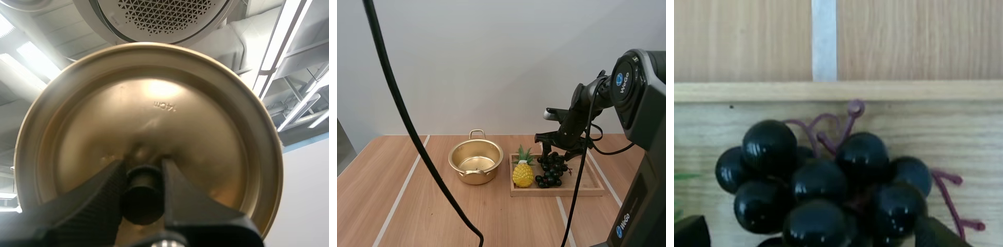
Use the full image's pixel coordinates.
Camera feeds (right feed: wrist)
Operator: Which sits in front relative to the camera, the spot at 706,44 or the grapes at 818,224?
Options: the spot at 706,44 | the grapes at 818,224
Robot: the grapes at 818,224
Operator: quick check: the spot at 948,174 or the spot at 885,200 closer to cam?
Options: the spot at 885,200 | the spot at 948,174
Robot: the spot at 885,200
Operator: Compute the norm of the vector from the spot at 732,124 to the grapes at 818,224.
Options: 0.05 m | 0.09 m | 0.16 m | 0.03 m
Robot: 0.09 m
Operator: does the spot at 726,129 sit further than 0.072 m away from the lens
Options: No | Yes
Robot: Yes
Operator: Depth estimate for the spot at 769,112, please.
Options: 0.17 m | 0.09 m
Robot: 0.17 m
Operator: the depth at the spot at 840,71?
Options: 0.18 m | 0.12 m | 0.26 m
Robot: 0.18 m
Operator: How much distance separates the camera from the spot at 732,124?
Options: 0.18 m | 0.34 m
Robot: 0.18 m
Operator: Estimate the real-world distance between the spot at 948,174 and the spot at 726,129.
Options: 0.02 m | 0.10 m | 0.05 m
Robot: 0.10 m
